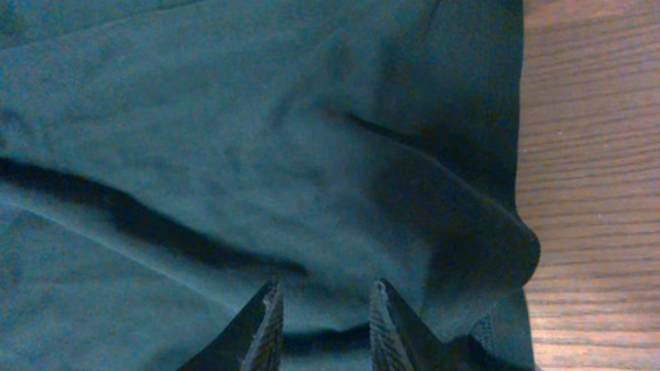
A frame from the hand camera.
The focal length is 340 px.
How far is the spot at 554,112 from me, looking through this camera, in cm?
14.7 centimeters, roughly.
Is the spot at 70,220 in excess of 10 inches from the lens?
No.
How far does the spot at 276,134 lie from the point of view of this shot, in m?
The depth is 0.173 meters.
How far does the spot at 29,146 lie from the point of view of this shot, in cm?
21.4 centimeters from the camera.
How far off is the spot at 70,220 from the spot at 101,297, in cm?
Straight line: 5.0 centimeters.
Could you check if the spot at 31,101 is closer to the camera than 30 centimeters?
Yes.
